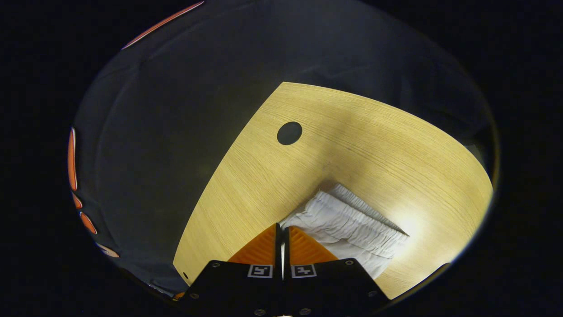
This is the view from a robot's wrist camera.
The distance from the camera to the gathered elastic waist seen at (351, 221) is 6.3 inches.
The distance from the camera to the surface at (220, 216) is 12.2 inches.
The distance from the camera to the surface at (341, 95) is 10.3 inches.
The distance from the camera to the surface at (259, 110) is 15.1 inches.
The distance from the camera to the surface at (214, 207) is 13.2 inches.
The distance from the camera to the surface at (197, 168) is 13.3 inches.
